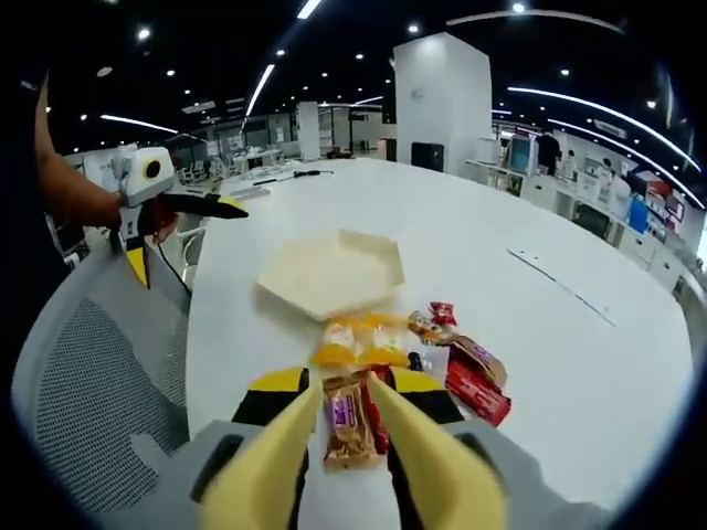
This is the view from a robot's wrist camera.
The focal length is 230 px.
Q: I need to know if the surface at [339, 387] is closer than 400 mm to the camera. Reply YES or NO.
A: YES
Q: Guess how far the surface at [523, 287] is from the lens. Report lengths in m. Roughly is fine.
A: 0.31 m
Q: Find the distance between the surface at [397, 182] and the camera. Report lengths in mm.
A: 911 mm
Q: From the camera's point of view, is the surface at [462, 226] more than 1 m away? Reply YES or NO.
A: NO
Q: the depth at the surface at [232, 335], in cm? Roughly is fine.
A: 25 cm
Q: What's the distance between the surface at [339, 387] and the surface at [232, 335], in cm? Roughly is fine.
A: 16 cm
